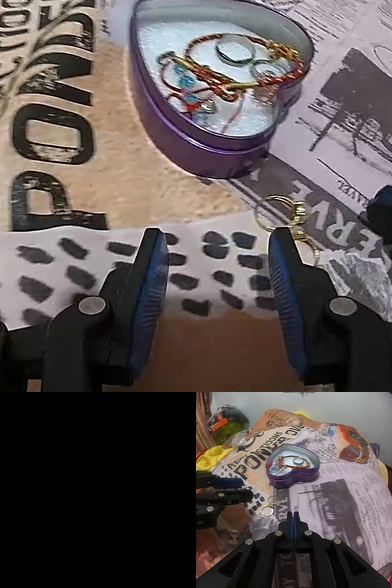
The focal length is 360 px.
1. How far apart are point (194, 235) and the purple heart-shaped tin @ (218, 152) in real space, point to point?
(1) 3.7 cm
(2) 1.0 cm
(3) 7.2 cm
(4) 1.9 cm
1
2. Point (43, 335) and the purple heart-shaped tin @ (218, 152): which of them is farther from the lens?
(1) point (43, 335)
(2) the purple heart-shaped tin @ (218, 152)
2
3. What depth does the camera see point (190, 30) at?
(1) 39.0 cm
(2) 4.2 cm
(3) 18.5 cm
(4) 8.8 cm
3
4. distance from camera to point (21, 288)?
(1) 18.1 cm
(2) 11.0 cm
2
